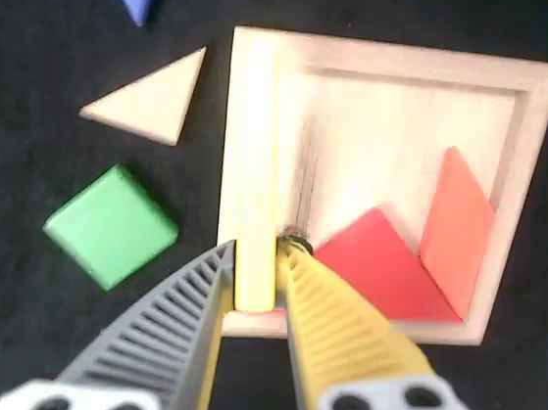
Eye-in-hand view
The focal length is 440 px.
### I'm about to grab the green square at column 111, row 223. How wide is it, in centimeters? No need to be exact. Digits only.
4

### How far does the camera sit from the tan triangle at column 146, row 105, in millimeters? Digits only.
160

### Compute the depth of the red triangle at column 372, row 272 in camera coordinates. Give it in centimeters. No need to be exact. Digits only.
18

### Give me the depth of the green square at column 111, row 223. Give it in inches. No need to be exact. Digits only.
7

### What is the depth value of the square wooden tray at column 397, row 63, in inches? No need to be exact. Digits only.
6

